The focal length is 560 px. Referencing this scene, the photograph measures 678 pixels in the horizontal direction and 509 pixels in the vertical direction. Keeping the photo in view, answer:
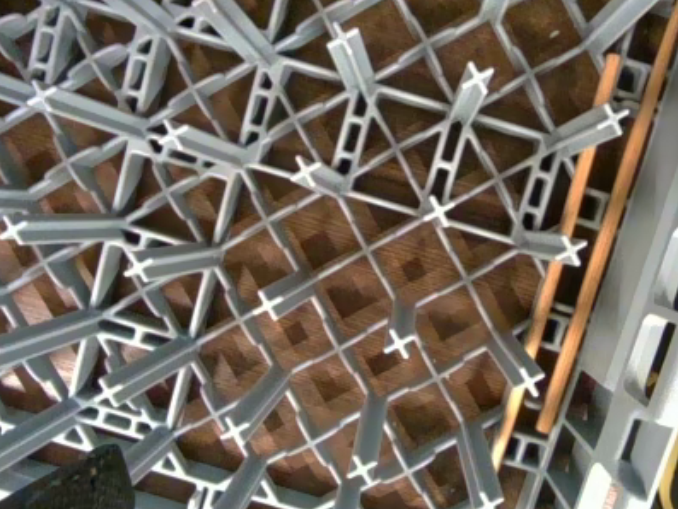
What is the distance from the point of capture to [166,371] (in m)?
0.286

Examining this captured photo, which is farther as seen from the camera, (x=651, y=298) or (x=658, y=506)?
(x=658, y=506)

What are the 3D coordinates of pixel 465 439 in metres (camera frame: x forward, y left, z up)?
(0.273, -0.064, -0.094)

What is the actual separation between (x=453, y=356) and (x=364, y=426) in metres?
0.075

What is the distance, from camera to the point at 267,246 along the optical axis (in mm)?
312

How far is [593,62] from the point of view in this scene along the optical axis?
27.7 cm

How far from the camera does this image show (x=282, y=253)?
31.1cm

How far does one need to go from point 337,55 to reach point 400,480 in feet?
0.742

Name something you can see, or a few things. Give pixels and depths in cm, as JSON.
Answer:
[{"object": "chopsticks", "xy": [596, 275], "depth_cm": 27.1}]

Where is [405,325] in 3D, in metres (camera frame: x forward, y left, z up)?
(0.241, -0.030, -0.031)

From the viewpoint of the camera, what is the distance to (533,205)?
0.925 feet

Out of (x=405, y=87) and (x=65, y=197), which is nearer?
(x=405, y=87)

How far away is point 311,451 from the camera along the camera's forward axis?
313 mm

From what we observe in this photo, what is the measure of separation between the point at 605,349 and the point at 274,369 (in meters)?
0.170

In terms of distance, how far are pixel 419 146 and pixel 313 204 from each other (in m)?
0.065

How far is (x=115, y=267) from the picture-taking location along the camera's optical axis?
1.044 feet

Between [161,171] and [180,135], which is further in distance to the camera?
[161,171]

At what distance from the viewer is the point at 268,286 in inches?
12.36
